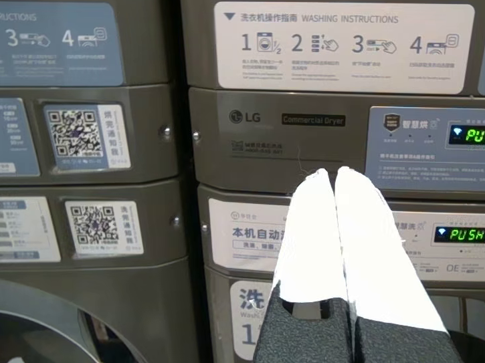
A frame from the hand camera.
For the label reading LG Commercial Dryer at column 294, row 46, the width is nine centimetres.
For the QR label at column 104, row 221, the width is ten centimetres.
The label reading LG Commercial Dryer at column 294, row 46 appears at a camera distance of forty-nine centimetres.
